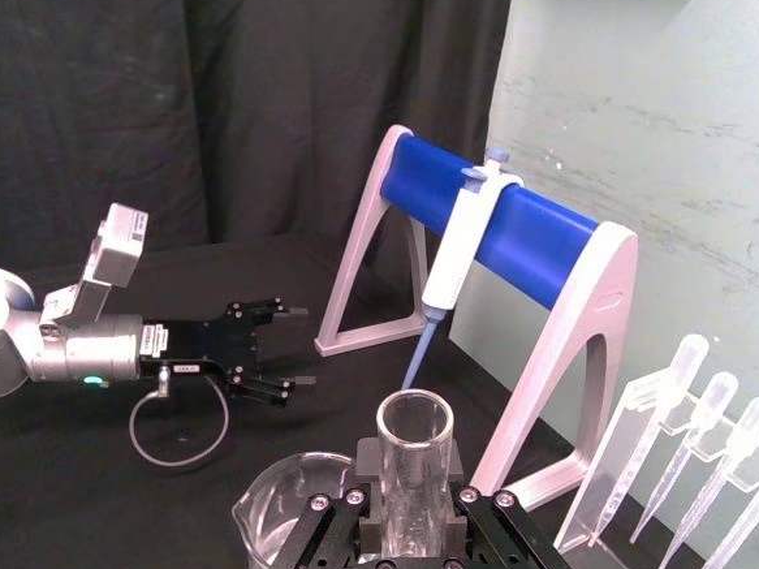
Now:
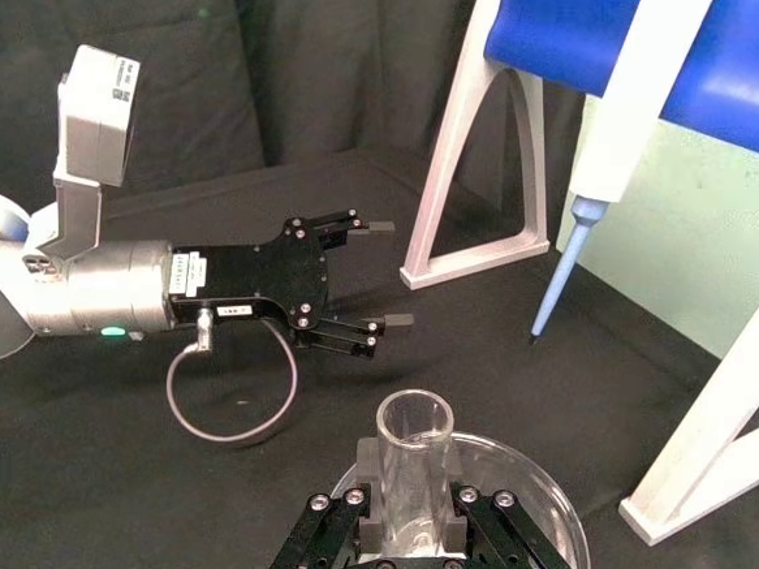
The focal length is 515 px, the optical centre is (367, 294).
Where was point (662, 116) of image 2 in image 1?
[476, 259]
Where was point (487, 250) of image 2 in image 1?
[384, 328]
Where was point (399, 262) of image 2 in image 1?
[314, 334]
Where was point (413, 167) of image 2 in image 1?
[334, 253]
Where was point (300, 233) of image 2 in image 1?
[238, 314]
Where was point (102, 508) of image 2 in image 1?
[68, 516]
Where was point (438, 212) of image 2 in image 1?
[344, 300]
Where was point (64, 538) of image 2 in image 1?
[37, 538]
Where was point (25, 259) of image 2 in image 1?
[41, 327]
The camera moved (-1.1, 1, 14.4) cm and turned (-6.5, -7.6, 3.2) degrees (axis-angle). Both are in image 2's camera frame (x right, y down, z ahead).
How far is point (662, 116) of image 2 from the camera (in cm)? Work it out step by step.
Same point in image 1: (476, 259)
Lens distortion: small
With the camera's turn undone = (476, 259) rotated by (6.5, 7.6, -3.2) degrees = (548, 189)
Disparity in x = 548 - 662 = -114 px
Pixels from centre = 548 - 367 = 181 px
Depth = (focal length × move right - pixels from centre × move ahead) / disparity = (515 × (-1.1) - 181 × 14.4) / (-114) = (-566.5 - 2606.4) / (-114) = -3172.9 / (-114) = 27.8 cm
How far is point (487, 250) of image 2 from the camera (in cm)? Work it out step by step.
Same point in image 1: (384, 328)
Lens distortion: small
With the camera's turn undone = (384, 328) rotated by (6.5, 7.6, -3.2) degrees = (453, 267)
Disparity in x = 453 - 487 = -34 px
Pixels from centre = 453 - 367 = 86 px
Depth = (focal length × move right - pixels from centre × move ahead) / disparity = (515 × (-1.1) - 86 × 14.4) / (-34) = (-566.5 - 1238.4) / (-34) = -1804.9 / (-34) = 53.1 cm
